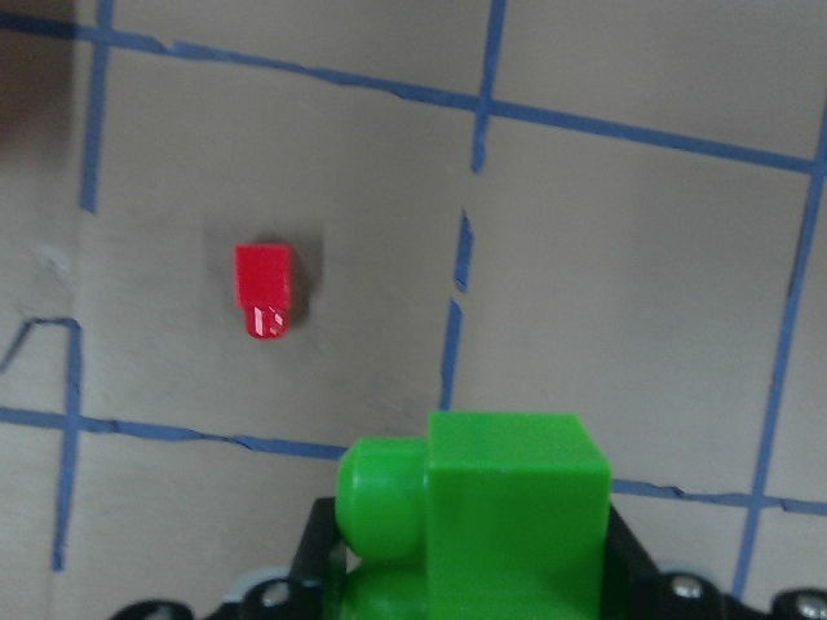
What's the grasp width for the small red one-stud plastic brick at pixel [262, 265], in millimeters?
That'd be about 32 mm.
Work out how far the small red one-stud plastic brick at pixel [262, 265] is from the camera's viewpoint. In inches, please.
The camera is 13.9 in from the small red one-stud plastic brick at pixel [262, 265].
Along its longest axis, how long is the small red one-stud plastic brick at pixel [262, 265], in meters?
0.058 m end to end.
